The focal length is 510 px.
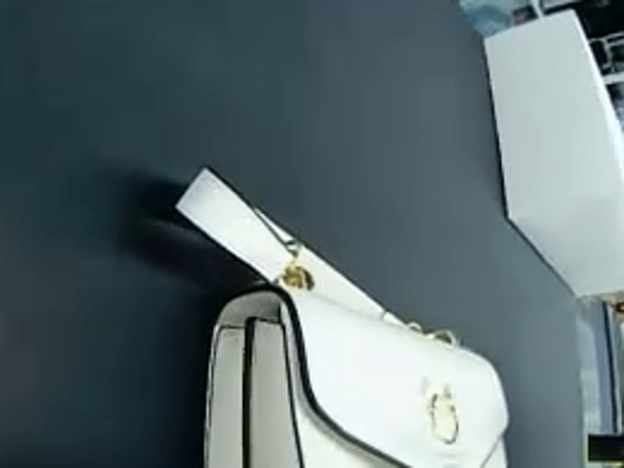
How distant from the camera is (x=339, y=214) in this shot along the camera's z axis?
0.323 m

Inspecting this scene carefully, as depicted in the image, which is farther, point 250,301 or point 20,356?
point 250,301

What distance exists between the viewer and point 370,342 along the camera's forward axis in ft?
0.717

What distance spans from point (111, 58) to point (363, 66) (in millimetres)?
231

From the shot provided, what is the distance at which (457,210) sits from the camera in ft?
1.561

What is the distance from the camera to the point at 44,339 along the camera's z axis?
0.163 meters

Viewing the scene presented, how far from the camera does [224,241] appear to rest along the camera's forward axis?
19.7cm

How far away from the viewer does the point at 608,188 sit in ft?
1.685

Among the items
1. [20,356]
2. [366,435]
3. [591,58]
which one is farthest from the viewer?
[591,58]

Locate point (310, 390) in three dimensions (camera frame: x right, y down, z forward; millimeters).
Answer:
(-1, 56, 178)

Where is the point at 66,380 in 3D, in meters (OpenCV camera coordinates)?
(-0.092, 0.047, 0.165)

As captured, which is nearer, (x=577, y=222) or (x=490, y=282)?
(x=490, y=282)

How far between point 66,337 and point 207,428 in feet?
0.239

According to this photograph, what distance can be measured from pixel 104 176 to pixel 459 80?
0.483 meters

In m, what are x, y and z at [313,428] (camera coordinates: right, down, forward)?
(-0.001, 0.070, 0.175)

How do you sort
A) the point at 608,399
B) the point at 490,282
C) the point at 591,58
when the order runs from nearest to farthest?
the point at 490,282
the point at 591,58
the point at 608,399

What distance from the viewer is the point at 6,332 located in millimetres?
153

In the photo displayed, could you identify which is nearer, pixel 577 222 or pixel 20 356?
pixel 20 356

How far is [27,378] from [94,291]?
0.043 meters

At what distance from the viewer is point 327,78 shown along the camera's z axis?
0.351 metres

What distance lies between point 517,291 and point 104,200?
50.3cm

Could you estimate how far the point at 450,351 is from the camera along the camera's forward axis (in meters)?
0.277

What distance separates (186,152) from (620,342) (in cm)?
151.2
